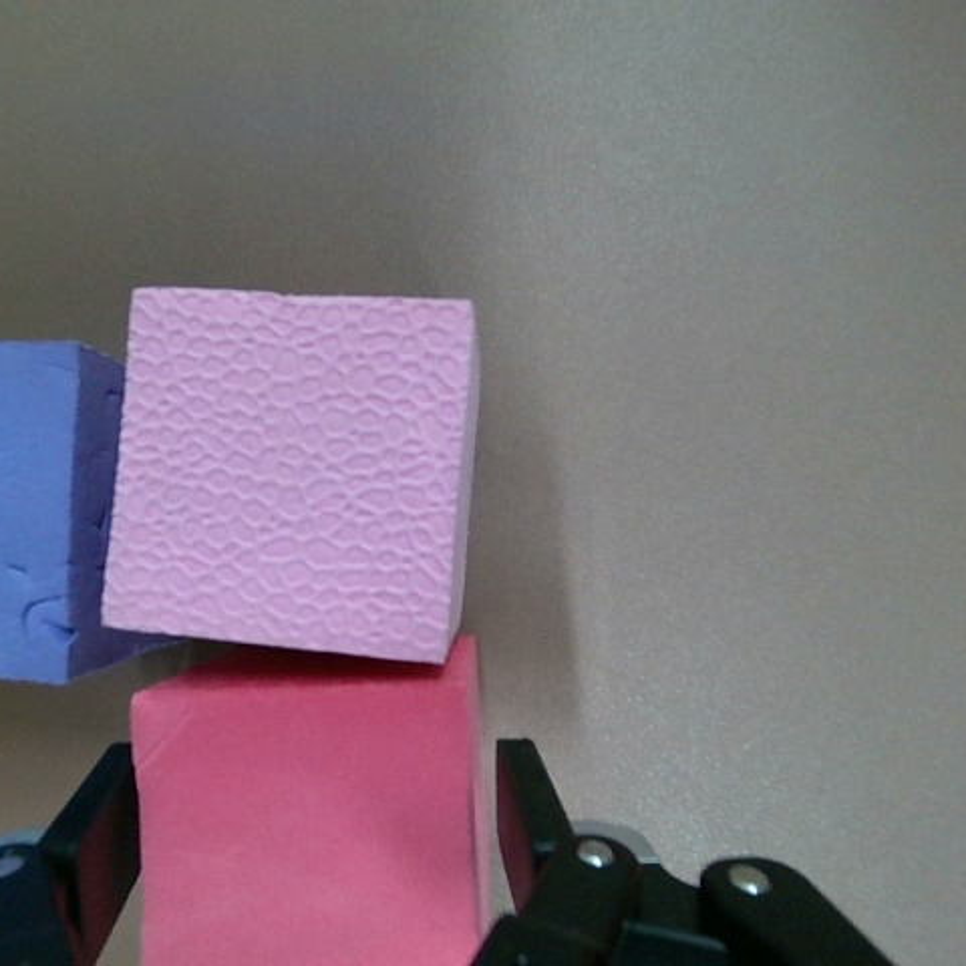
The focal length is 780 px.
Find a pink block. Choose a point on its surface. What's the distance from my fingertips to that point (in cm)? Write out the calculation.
Where the fingertips would meet: at (323, 769), depth ≈ 16.4 cm
Pink block: at (296, 427), depth ≈ 12.9 cm
Ahead = object depth - fingertip depth = 12.9 - 16.4 = -3.5 cm
Right of the fingertips ≈ -0.2 cm
Down from the fingertips ≈ -6.9 cm
Distance = √(ahead² + right² + down²) = √((-3.5)² + (-0.2)² + (-6.9)²) = 7.7 cm
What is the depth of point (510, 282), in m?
0.187
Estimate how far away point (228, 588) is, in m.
0.129
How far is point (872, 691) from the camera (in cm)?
17.2
